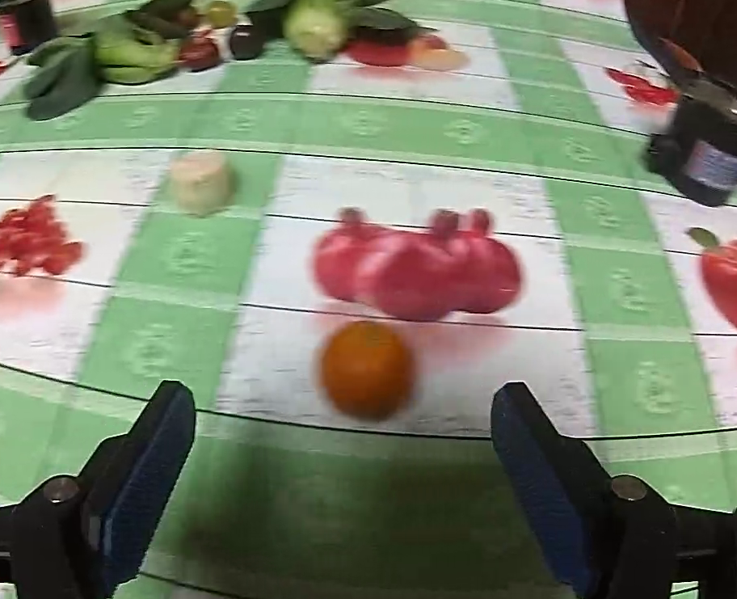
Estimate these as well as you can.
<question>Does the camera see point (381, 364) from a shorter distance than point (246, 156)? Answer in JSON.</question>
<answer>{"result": true}</answer>
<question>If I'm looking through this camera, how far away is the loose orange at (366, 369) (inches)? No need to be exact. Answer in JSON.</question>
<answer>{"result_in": 6}</answer>
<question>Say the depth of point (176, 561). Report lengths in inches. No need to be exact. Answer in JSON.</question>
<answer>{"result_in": 5}</answer>
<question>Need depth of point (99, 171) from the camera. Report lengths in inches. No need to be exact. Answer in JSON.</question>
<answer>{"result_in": 9}</answer>
